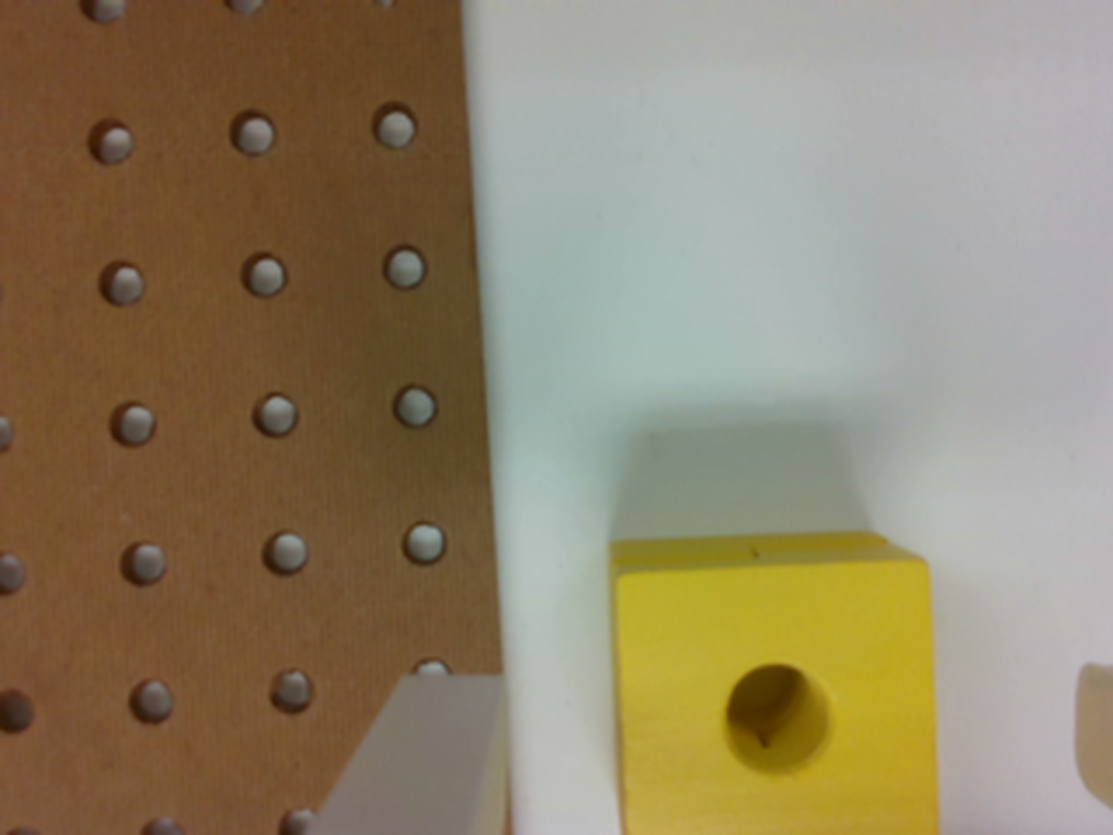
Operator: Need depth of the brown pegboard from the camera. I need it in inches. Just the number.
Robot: 7.6
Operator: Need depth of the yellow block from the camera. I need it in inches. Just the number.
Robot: 7.5
